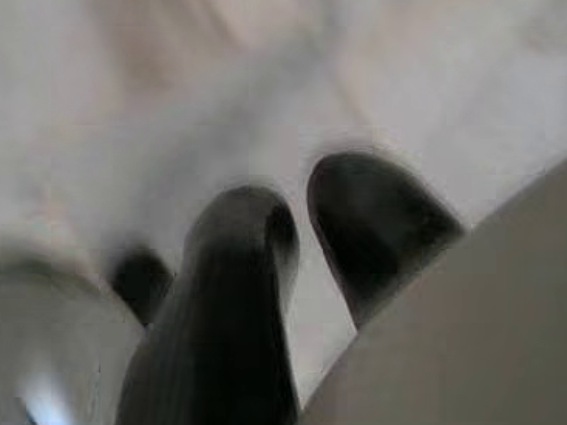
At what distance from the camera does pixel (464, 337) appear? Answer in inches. The camera is 3.1 in from pixel (464, 337).
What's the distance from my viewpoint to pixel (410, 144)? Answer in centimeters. About 66.6 cm from the camera.
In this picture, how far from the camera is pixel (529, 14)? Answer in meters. 0.691 m, roughly.
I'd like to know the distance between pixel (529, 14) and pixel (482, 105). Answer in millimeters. Around 117 mm, point to point.
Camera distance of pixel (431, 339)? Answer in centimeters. Its depth is about 8.2 cm.
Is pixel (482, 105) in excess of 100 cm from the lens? No.
